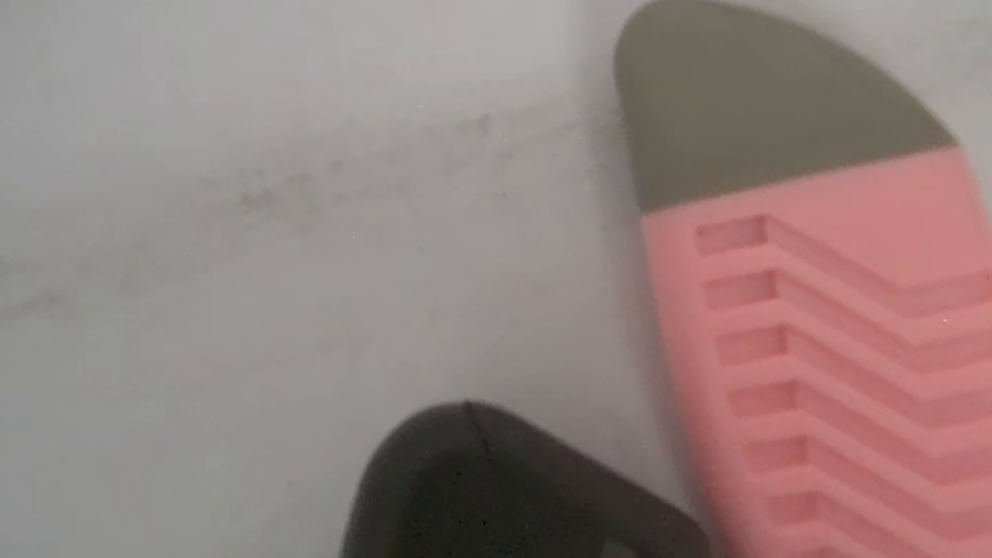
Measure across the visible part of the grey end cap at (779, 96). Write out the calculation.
Real span ≈ 1.8 cm
Edges: (760, 11), (797, 176)
Span in the image = √((797 - 760)² + (176 - 11)²) = 169 px
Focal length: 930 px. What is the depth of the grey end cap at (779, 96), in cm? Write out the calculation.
Distance from the camera = focal length × real span / span in the image = 930 × 1.8 / 169 = 9.9 cm
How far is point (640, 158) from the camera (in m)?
0.092
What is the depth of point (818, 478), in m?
0.087
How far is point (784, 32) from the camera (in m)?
0.095
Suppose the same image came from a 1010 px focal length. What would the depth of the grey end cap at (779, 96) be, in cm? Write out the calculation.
Distance from the camera = focal length × real span / span in the image = 1010 × 1.8 / 169 = 10.8 cm
